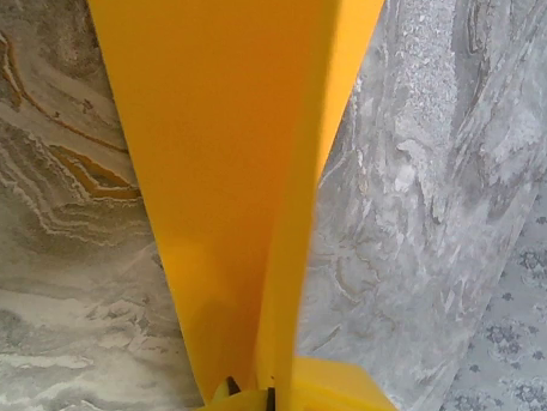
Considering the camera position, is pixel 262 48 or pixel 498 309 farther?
pixel 498 309

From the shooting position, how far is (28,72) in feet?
0.287

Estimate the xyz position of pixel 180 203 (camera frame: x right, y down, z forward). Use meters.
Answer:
(-0.024, -0.001, 0.120)

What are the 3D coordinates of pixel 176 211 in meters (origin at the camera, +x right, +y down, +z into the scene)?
(-0.025, 0.002, 0.120)

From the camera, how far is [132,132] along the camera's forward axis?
10.7 cm

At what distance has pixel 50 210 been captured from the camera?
0.100m

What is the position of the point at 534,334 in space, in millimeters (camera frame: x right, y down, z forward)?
(352, 174, 623)

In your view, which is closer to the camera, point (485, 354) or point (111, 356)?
point (111, 356)

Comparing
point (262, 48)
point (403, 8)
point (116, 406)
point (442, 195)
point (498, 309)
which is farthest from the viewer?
point (498, 309)

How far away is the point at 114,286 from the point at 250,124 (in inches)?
2.15

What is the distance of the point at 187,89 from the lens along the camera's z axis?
0.107m

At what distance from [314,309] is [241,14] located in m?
0.145

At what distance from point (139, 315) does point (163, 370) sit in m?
0.027

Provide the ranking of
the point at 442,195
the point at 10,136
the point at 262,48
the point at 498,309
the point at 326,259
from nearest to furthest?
the point at 10,136
the point at 262,48
the point at 326,259
the point at 442,195
the point at 498,309

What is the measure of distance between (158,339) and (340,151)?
9.8cm

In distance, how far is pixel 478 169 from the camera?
0.349 meters

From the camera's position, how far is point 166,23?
99 millimetres

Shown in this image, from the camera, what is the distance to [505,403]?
0.633 m

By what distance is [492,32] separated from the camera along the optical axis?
271 millimetres

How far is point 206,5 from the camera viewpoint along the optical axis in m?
0.102

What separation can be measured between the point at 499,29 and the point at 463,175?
94 mm

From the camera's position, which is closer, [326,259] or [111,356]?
[111,356]
